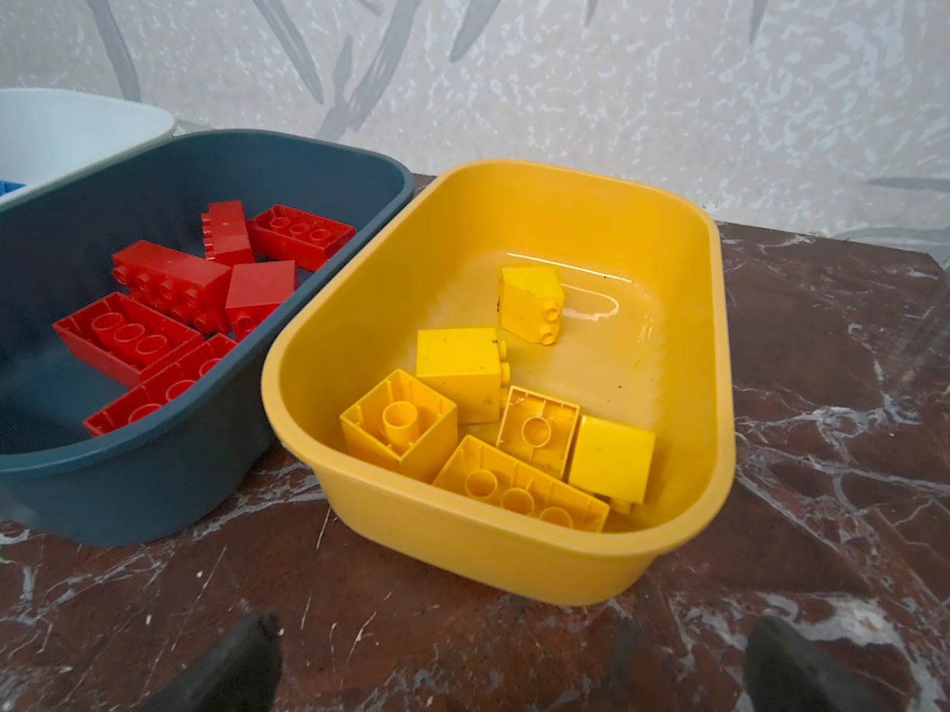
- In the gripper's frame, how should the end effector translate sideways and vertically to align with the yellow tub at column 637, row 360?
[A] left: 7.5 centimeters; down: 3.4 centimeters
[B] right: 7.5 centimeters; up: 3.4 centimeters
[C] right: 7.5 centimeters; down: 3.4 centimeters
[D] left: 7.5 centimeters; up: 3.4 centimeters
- C
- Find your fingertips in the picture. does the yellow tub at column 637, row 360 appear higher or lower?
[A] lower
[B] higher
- B
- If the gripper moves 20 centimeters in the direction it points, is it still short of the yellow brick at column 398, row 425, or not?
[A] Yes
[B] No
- B
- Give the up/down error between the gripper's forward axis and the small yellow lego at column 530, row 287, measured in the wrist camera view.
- Up: 0.6 centimeters.
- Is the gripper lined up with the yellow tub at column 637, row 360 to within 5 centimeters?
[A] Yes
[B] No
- B
